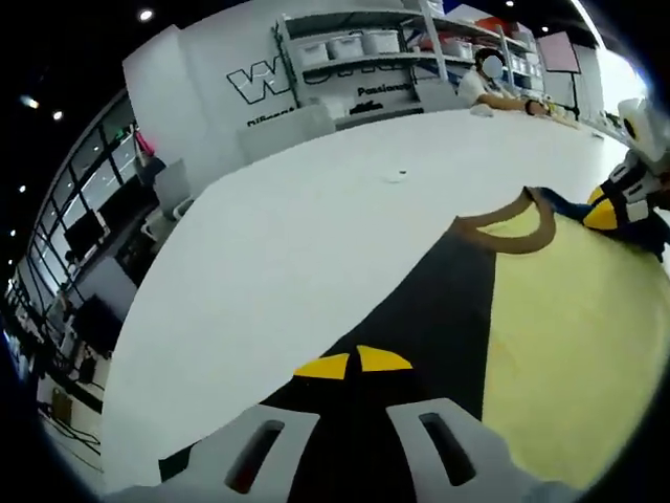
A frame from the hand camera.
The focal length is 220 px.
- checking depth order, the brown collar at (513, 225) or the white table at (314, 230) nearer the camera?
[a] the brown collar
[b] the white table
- [a]
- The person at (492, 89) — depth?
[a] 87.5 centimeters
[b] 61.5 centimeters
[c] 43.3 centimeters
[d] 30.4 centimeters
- [a]
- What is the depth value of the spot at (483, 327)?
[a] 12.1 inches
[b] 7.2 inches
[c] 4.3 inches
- [c]
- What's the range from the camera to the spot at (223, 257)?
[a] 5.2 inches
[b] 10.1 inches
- [b]
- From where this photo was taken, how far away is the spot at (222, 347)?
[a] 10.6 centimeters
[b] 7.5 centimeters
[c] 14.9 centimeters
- [c]
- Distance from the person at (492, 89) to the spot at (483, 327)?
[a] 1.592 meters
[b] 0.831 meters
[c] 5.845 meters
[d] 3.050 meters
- [a]
